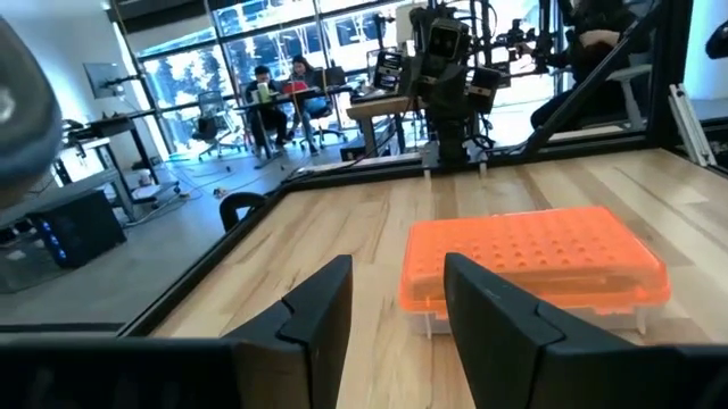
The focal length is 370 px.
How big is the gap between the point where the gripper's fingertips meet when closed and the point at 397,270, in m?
0.34

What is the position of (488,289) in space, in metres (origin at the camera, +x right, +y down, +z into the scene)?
(0.027, 0.018, 0.080)

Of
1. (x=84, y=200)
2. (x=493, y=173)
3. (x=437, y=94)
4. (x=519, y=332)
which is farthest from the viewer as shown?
(x=84, y=200)

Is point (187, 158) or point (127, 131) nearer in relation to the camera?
point (127, 131)

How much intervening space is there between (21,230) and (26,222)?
4.11 inches

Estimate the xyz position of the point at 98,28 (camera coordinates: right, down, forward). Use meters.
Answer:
(-2.874, -1.925, 3.904)

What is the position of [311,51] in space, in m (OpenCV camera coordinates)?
(-0.593, -1.673, 3.918)

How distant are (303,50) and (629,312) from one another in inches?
162.63

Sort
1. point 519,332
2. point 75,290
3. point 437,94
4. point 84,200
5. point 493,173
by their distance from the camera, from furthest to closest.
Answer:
point 84,200
point 75,290
point 493,173
point 437,94
point 519,332

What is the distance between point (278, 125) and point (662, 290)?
4075 mm

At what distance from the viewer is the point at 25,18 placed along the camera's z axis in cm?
332.2

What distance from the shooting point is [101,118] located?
3.62 metres

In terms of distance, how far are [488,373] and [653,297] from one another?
0.930 ft

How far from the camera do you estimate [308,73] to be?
3.69m

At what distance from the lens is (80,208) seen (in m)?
2.88

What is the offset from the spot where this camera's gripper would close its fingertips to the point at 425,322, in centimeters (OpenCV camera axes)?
(4.3, 8.3, 22.2)

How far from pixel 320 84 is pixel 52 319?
9.194 feet

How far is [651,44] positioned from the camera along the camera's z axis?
22.99 inches

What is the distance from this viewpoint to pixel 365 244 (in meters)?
0.53

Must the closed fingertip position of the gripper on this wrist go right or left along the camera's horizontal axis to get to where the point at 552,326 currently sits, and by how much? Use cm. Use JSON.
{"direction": "right", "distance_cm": 2.2}

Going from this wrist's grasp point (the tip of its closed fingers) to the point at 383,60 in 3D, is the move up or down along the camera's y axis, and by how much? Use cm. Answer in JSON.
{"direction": "up", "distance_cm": 24.6}

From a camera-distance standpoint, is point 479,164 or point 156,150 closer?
point 479,164

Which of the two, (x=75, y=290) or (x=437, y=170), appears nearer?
(x=437, y=170)

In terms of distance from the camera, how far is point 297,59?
12.218 feet

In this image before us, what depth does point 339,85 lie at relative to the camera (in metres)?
3.58

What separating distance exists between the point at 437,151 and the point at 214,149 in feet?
14.27

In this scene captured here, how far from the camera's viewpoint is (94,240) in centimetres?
295.5
